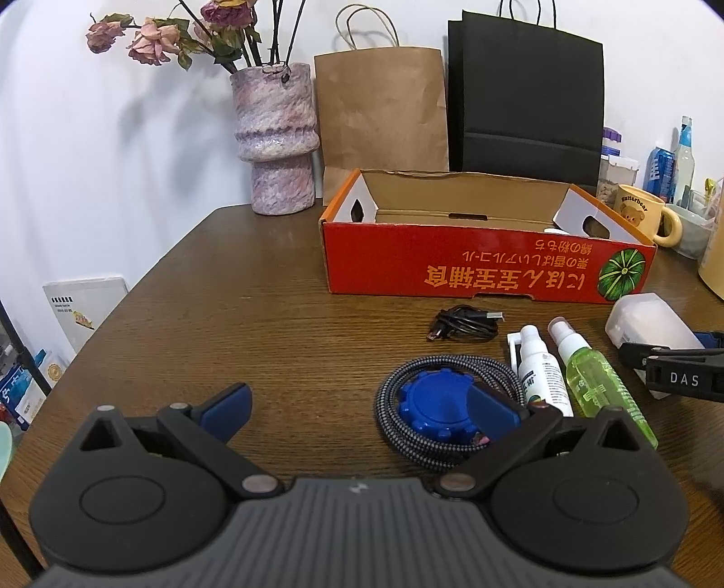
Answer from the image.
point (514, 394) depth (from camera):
179 mm.
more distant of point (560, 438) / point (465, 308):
Point (465, 308).
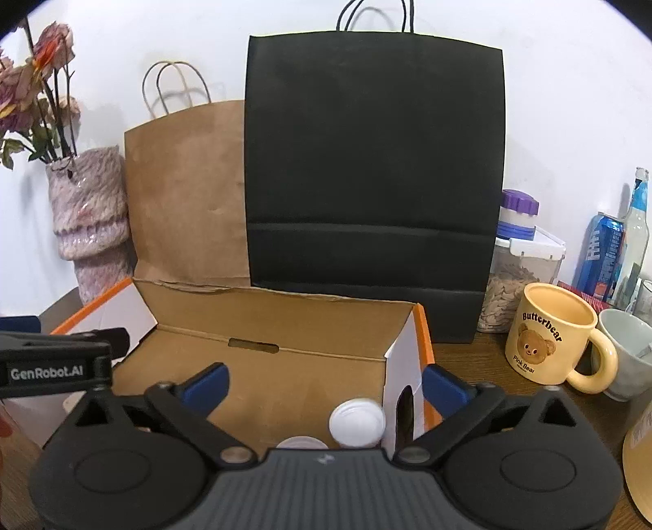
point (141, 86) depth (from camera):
313 mm.
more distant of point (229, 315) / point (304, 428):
Point (229, 315).
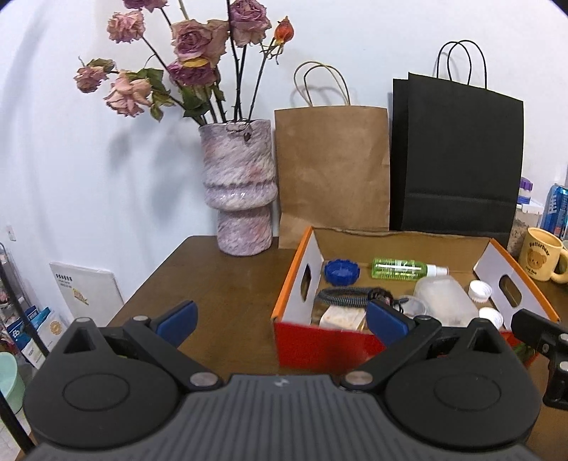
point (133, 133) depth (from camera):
530 mm.
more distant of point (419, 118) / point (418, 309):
Point (419, 118).
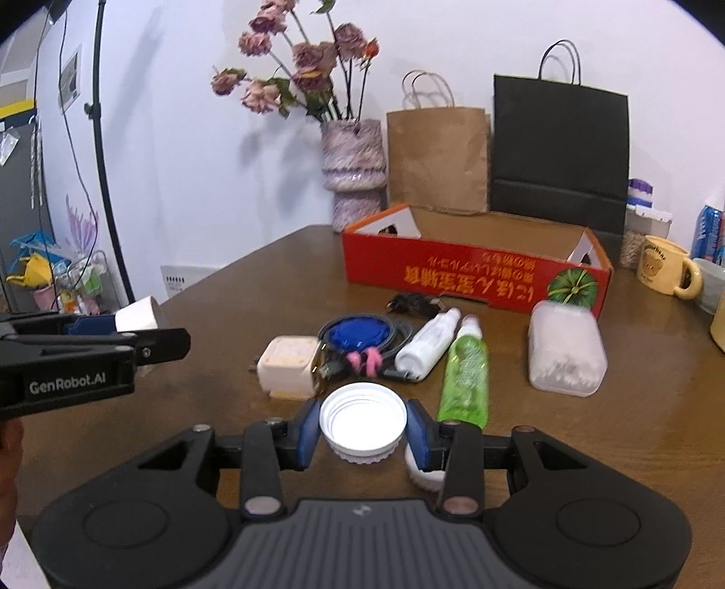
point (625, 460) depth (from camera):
168 mm.
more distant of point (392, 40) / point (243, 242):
Point (243, 242).
